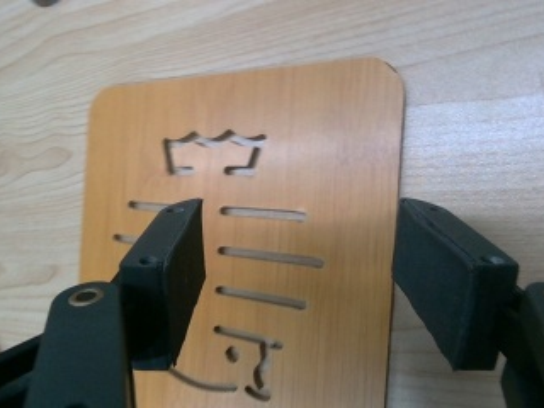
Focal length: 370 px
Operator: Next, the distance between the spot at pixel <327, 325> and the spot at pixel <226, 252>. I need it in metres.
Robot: Roughly 0.046 m.
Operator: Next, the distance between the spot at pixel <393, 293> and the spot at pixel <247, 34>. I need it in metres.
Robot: Roughly 0.107 m.
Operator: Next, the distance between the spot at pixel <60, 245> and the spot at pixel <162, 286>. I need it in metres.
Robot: Roughly 0.142 m.
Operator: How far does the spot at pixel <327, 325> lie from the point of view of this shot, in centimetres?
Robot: About 12.5 cm.
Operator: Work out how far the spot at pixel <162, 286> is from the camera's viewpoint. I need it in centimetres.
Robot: It's roughly 7.2 cm from the lens.
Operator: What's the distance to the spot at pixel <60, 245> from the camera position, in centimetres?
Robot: Somewhere near 18.5 cm.
